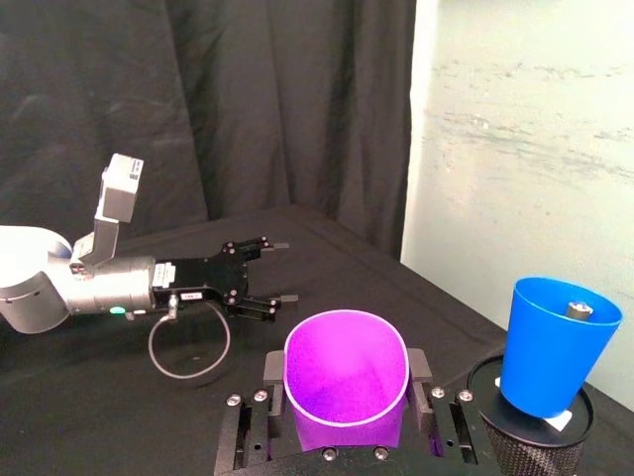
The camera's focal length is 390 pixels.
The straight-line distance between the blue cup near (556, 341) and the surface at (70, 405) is 18 in.
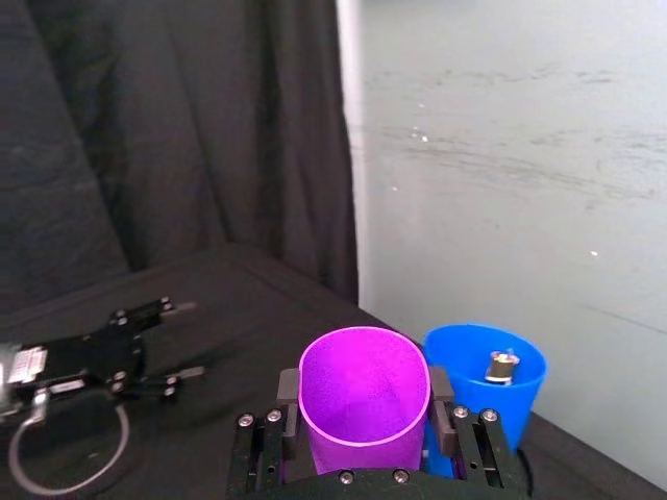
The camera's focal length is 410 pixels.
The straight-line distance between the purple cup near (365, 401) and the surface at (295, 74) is 30 in.
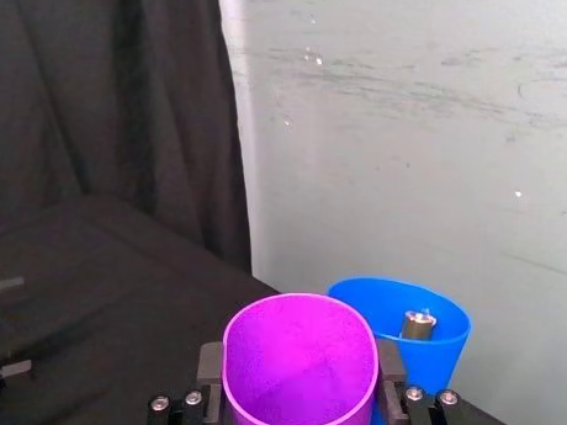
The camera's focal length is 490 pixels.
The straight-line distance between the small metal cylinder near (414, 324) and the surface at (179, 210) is 28 in.
